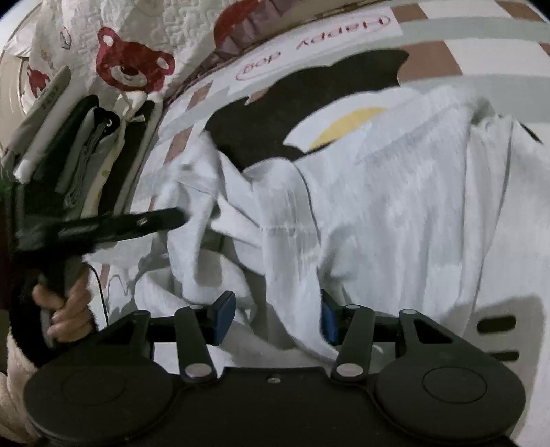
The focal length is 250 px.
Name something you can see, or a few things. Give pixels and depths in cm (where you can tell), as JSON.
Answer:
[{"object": "quilt", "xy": [165, 28]}, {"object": "garment", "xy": [395, 213], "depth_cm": 13.2}]

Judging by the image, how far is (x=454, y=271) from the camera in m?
0.107

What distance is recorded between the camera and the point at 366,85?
0.699 ft

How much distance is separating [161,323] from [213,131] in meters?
0.336

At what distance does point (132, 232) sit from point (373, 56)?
30.4cm

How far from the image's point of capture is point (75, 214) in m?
0.398

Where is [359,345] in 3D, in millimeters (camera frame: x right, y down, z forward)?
(25, 32, 67)

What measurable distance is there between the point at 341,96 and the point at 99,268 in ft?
1.917

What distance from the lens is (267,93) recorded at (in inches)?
12.10

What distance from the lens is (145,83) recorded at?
1.709ft

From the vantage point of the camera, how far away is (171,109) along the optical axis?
20.89 inches

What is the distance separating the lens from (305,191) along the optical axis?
0.189 meters

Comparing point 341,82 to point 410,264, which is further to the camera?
point 341,82

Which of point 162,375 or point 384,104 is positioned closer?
point 162,375

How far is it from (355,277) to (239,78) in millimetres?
391

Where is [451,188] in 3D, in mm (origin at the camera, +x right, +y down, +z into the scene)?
(93, -26, 107)

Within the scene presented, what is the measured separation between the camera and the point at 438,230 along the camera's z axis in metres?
0.114

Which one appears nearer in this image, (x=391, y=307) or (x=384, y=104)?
(x=391, y=307)
